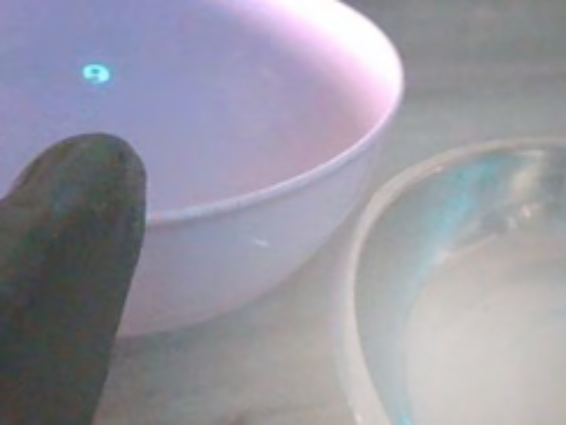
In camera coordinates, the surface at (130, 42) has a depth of 23.0 cm.
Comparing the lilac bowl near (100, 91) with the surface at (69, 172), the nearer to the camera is the surface at (69, 172).
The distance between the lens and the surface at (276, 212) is 14.6 cm.
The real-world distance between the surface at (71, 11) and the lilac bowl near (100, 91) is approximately 2.9 cm.
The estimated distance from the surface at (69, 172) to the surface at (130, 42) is 15.4 cm.
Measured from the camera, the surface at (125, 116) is 22.2 cm away.
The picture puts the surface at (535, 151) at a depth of 21.3 cm.
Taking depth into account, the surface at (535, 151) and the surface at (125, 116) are 12.7 cm apart.
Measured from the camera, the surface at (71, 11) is 22.7 cm away.
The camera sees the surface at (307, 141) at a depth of 20.2 cm.
